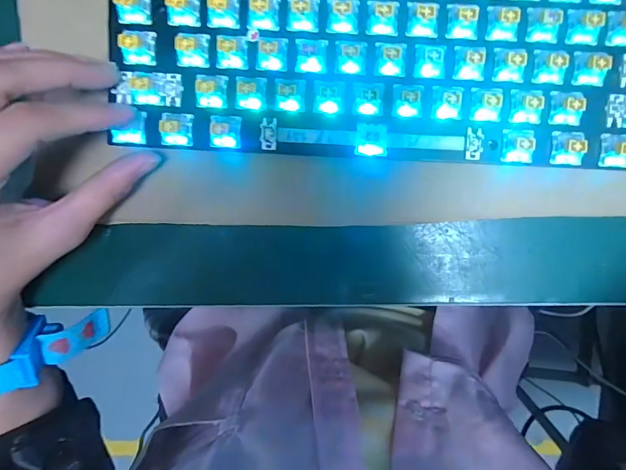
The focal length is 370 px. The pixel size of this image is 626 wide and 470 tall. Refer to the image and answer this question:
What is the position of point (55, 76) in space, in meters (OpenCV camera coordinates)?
(-0.104, -0.065, 0.158)

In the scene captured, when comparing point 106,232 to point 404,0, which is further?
point 106,232

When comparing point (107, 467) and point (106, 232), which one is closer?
point (106, 232)

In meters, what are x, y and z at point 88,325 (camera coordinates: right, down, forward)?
(-0.134, 0.053, 0.244)

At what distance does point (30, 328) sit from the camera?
0.22 metres

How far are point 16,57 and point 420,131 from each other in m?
0.17

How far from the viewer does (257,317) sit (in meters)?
0.38

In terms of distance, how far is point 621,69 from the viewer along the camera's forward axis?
0.519ft

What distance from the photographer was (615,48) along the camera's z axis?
0.16m

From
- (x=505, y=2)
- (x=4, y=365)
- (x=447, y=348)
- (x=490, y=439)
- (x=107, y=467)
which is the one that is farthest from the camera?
(x=447, y=348)

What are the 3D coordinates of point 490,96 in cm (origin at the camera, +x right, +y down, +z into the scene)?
(8.7, -6.7, 16.7)

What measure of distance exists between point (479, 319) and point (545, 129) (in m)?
0.27

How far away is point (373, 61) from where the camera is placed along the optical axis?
0.17 m

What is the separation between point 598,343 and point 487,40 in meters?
0.52

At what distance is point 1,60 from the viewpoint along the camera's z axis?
0.15 meters

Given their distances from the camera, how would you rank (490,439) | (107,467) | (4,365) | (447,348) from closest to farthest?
1. (4,365)
2. (490,439)
3. (107,467)
4. (447,348)

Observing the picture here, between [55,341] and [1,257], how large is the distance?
74mm

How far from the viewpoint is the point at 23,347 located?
0.21 meters

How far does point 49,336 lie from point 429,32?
257 millimetres

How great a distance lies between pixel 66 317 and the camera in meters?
0.24

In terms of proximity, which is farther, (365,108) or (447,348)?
(447,348)

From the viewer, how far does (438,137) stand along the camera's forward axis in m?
0.17

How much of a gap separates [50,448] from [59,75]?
0.593 feet
